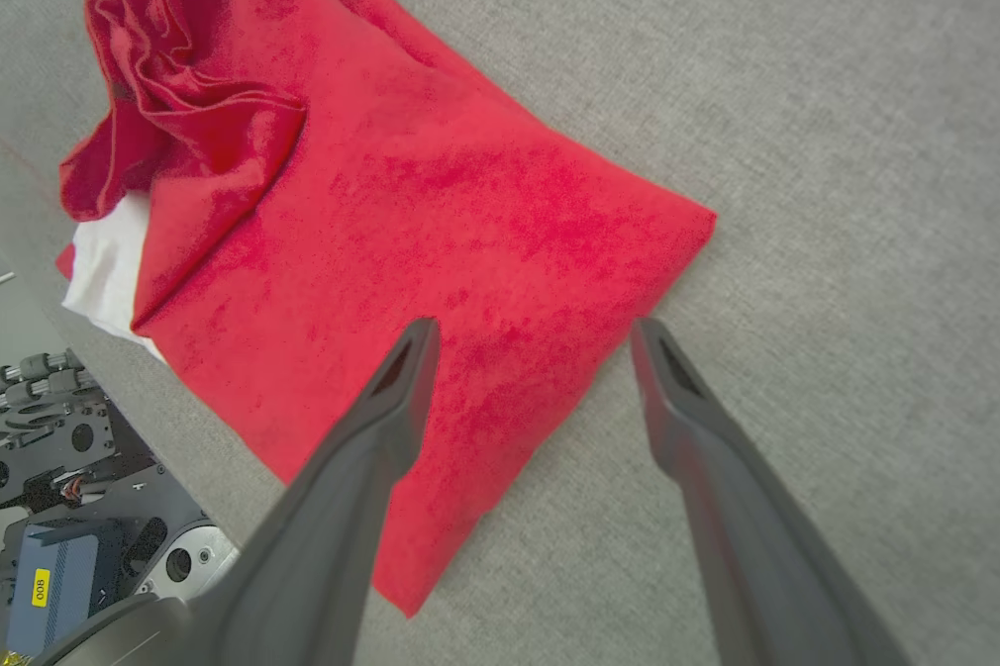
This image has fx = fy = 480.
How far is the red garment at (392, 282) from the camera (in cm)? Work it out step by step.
Actual size: about 19.7 cm
Edges: (94, 48), (564, 417)
Apparent size = sqrt((564 - 94)^2 + (417 - 48)^2) = 598 px
Distance from the camera = focal length * actual size / apparent size = 480 * 19.7 / 598 = 15.8 cm
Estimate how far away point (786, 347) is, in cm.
15.1
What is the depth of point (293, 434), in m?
0.17
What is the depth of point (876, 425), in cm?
14.4
